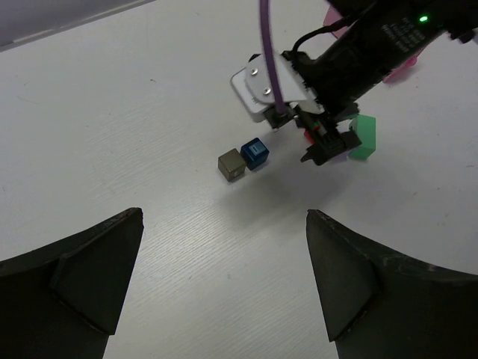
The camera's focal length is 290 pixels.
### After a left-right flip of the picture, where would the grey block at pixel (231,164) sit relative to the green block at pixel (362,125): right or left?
right

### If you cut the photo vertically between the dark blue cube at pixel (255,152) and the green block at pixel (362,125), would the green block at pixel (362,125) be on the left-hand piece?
no

